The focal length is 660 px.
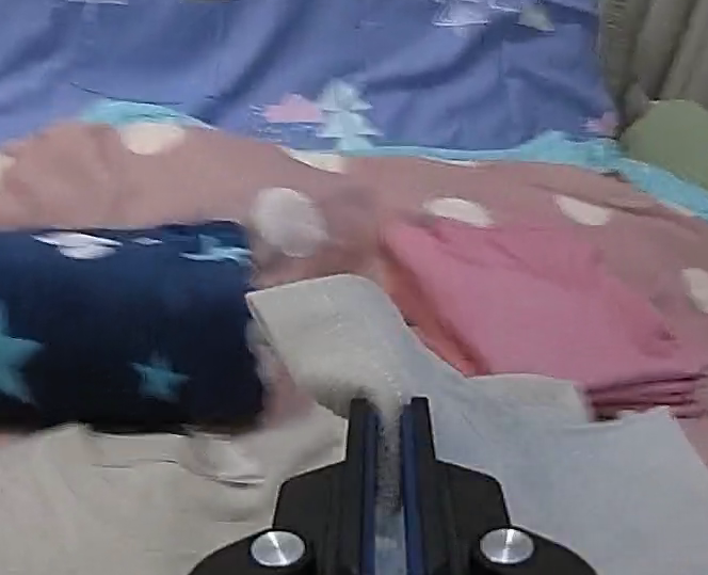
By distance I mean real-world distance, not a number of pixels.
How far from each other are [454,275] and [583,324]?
0.386 feet

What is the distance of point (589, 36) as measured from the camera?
3.766 feet

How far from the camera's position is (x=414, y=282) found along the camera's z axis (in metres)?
0.570

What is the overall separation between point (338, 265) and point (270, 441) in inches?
10.63

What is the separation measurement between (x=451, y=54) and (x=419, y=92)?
0.096 meters

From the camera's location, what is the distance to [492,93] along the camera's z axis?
1056mm

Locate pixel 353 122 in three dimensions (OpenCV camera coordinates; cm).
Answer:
(-0.2, -24.2, 94.8)

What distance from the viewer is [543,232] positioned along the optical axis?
673 mm

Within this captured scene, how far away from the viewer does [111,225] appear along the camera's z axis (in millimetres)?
536

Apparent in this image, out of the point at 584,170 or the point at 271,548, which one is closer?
the point at 271,548

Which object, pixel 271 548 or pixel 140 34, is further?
pixel 140 34

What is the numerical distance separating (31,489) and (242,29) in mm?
765

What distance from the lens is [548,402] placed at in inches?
15.28

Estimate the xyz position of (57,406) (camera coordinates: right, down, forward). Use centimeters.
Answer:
(-16.2, 6.6, 33.0)

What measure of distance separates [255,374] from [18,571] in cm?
17.0

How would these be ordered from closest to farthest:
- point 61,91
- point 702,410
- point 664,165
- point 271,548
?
point 271,548 < point 702,410 < point 61,91 < point 664,165

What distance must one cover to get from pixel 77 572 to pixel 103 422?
100 millimetres

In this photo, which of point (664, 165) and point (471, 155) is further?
point (664, 165)

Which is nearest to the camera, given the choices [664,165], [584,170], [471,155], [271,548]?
[271,548]

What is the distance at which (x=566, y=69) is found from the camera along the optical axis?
112.3 centimetres

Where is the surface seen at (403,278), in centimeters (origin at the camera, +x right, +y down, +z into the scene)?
(4.5, -0.8, 59.4)

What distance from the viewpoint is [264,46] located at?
0.908m

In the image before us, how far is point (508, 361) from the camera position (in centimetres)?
42.5
